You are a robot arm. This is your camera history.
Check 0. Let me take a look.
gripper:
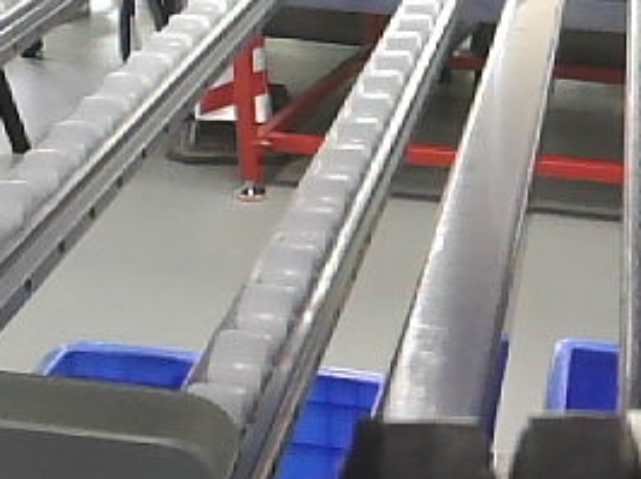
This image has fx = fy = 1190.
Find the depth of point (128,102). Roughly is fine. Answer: 744 millimetres
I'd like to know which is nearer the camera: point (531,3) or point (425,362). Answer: Point (425,362)
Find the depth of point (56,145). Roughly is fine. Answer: 691 millimetres
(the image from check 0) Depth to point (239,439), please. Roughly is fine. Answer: 411 millimetres
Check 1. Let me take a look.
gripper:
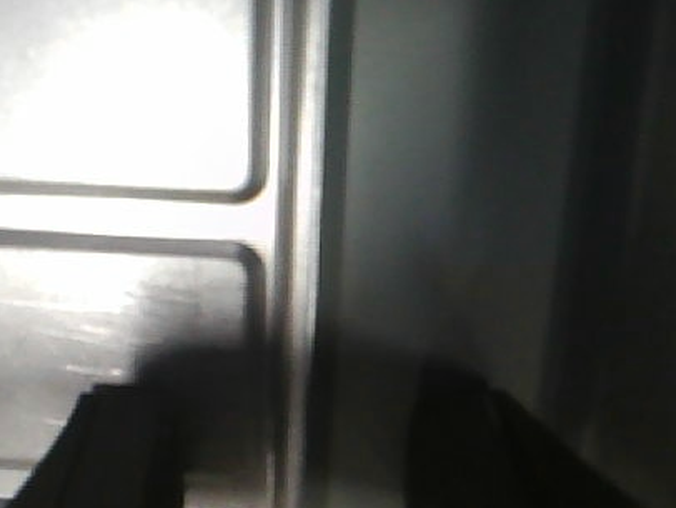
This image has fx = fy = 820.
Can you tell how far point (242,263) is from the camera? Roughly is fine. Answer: 113 millimetres
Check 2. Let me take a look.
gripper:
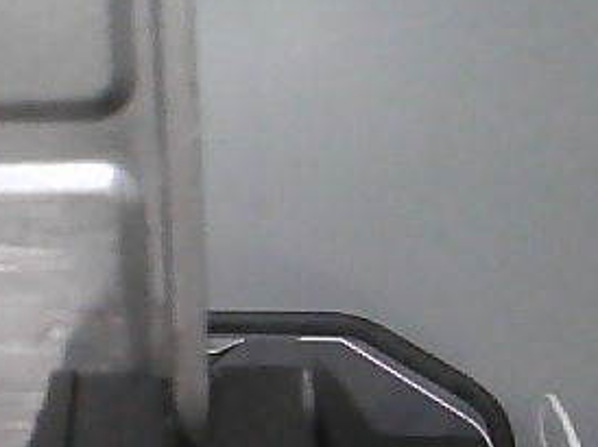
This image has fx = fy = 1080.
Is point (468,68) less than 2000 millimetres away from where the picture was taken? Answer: Yes
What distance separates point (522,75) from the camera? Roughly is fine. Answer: 1034 millimetres
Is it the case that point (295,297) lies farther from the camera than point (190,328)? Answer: Yes
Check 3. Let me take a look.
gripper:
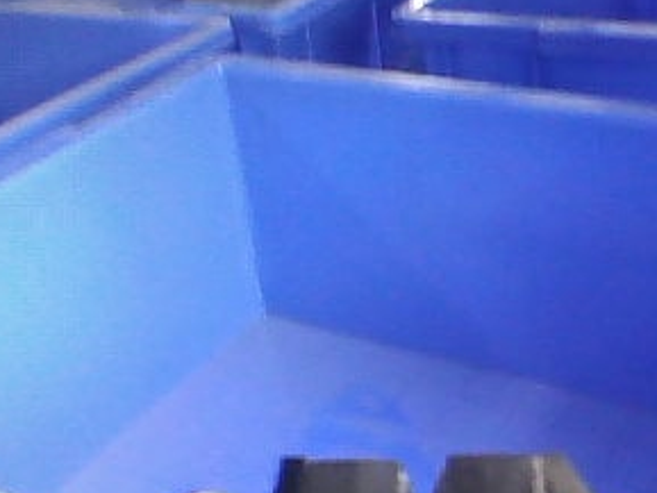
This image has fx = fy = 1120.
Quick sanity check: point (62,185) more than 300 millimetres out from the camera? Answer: Yes
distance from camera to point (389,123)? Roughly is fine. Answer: 613 millimetres
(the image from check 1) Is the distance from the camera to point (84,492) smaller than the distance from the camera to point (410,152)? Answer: Yes
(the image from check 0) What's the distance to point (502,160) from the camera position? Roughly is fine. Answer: 622 millimetres
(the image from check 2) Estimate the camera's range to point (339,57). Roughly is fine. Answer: 1015 millimetres
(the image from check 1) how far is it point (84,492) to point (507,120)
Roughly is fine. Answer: 71 millimetres
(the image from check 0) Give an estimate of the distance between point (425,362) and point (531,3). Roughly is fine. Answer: 494 millimetres
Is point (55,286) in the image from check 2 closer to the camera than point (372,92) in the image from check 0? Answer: Yes
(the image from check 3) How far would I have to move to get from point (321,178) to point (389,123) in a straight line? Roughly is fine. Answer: 65 millimetres
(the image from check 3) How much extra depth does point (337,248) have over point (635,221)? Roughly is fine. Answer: 125 millimetres
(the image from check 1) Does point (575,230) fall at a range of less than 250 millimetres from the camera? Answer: Yes
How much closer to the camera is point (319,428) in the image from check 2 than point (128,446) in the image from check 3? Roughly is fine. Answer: 509 millimetres
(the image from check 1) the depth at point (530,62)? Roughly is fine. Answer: 110 millimetres
